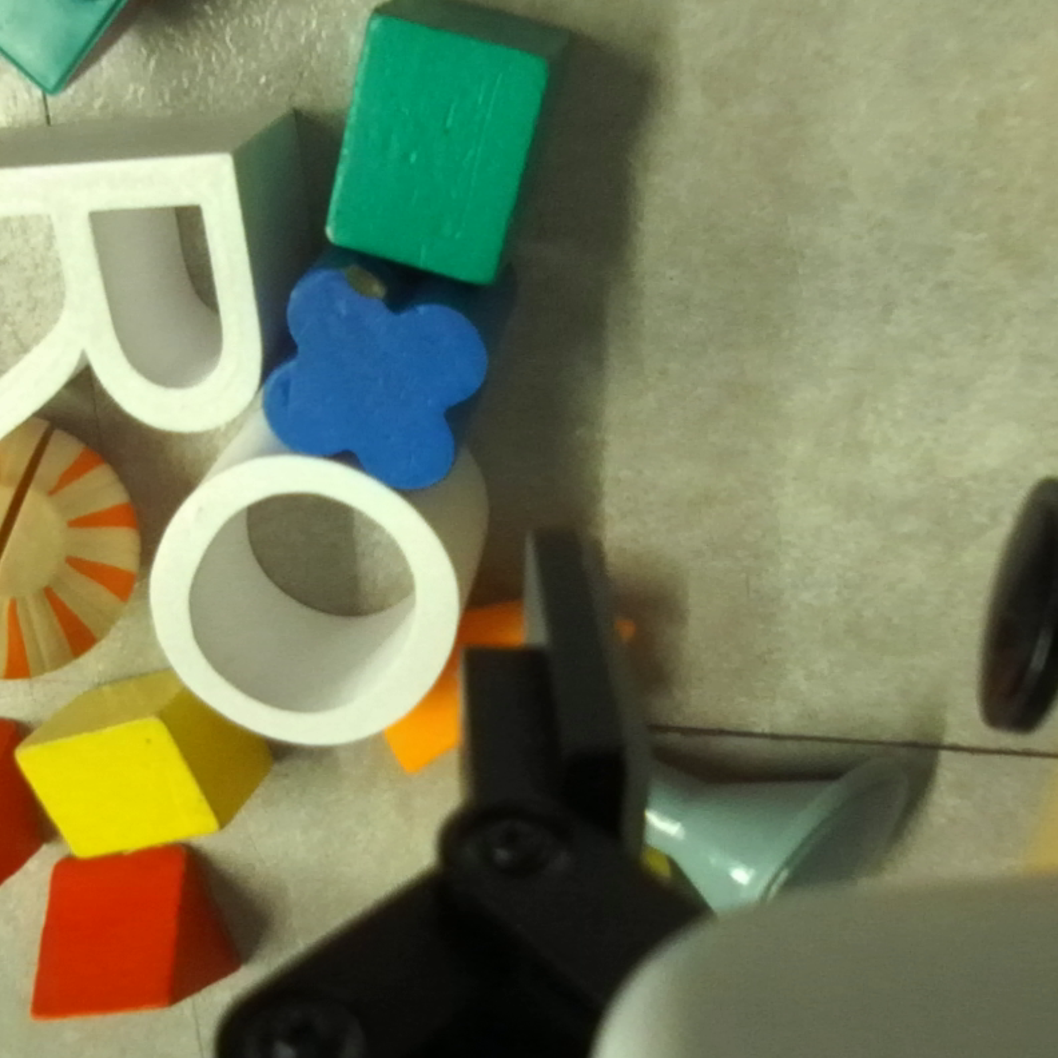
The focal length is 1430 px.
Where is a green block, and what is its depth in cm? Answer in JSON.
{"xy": [454, 56], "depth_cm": 23.4}
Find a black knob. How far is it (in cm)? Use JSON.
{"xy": [1051, 617], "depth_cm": 15.9}
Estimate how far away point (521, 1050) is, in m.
0.107
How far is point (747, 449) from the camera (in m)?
0.290
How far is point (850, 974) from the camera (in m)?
0.076
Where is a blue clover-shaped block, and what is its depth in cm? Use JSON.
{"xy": [393, 326], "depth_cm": 25.0}
